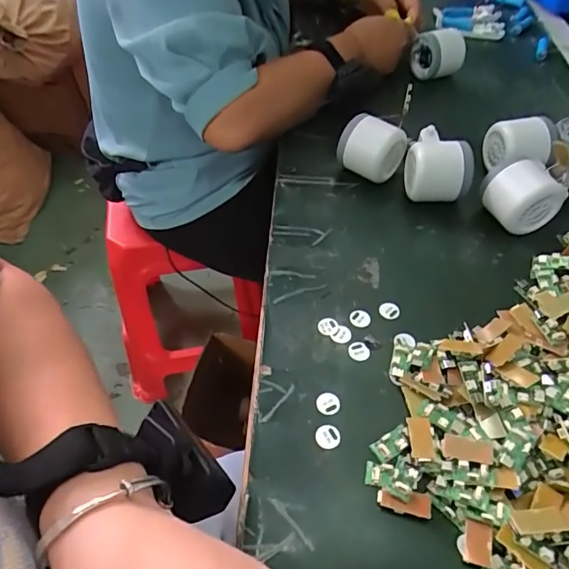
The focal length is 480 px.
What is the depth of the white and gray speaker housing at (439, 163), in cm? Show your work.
Endpoints: (432, 124), (432, 201)
Physical size ~ 8.0 cm
Size in the image = 201 - 124 = 77 px
Distance from the camera = focal length * physical size / size in the image = 480 * 8.0 / 77 = 49.9 cm
